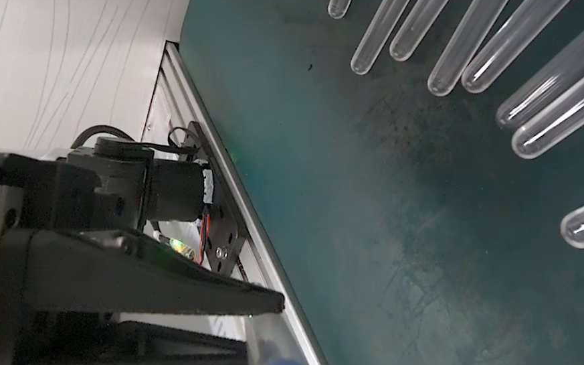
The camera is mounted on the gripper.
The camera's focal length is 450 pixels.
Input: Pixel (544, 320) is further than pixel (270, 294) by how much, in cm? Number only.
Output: 4.8
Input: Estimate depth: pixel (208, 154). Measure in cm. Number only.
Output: 49.7
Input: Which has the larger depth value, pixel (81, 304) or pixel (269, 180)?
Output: pixel (269, 180)
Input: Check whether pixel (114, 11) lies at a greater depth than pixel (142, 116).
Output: No
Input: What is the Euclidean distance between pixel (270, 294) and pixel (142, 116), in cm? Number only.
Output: 65.9
